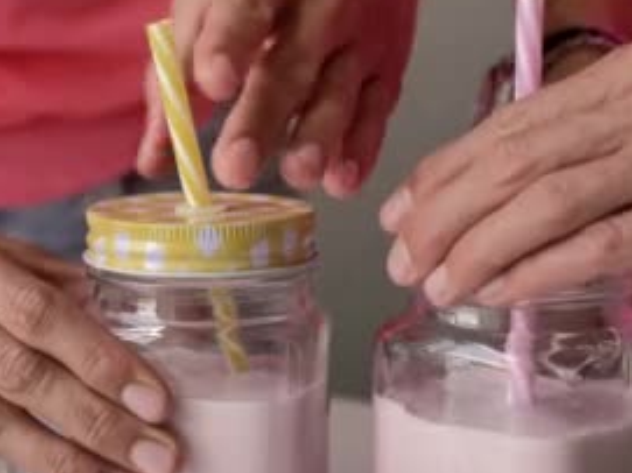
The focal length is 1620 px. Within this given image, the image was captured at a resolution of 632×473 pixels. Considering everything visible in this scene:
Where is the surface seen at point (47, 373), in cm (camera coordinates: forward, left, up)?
(69, 11, -6)

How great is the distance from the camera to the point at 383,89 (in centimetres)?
87

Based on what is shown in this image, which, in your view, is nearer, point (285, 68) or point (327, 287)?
point (285, 68)

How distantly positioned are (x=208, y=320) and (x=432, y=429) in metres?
0.11

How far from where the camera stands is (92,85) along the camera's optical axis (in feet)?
3.53

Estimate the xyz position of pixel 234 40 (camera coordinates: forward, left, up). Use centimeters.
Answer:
(75, 4, 9)

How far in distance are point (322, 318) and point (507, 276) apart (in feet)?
0.39

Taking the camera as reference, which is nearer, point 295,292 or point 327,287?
point 295,292

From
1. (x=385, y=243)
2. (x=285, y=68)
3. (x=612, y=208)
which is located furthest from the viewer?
(x=385, y=243)

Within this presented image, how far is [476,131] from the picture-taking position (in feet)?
2.12

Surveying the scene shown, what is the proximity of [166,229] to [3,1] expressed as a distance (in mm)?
429

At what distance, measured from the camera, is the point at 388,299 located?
165cm

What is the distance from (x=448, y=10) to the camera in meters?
1.65

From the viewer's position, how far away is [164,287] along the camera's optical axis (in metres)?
0.67

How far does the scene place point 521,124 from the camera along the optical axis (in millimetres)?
632

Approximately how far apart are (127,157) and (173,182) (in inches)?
1.4

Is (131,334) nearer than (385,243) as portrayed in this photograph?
Yes

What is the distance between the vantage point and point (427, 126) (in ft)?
5.36

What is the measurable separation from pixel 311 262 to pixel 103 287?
93 mm

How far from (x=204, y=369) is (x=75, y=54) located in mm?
429

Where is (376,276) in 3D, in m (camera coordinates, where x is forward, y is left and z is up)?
(1.65, -0.06, -0.04)

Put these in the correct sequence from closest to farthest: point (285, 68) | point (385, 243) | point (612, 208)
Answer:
point (612, 208) → point (285, 68) → point (385, 243)

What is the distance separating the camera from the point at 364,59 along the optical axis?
33.6 inches
